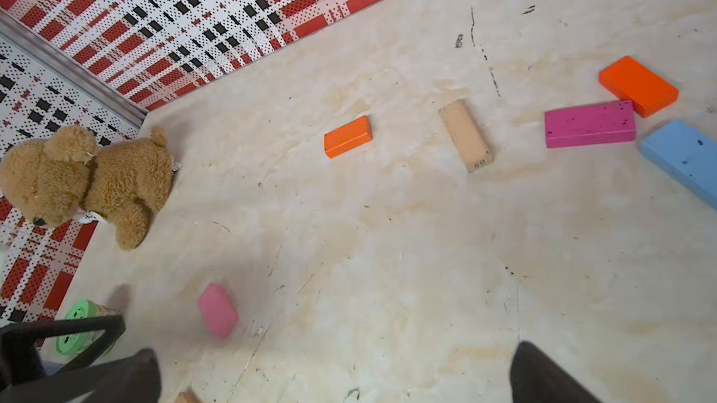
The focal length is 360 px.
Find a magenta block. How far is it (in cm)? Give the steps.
Pixel: (597, 122)
Edge pixels: (588, 105), (591, 144)
Span in the image = sqrt((591 - 588)^2 + (144 - 105)^2) = 39 px
Physical span: about 3.1 cm
Distance = focal length * physical span / span in the image = 360 * 3.1 / 39 = 28.6 cm
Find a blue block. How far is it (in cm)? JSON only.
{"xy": [700, 162], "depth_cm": 24.2}
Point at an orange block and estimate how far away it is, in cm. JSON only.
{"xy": [629, 80], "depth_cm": 29.4}
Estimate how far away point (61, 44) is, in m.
0.755
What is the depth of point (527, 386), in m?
0.082
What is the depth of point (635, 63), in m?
0.298
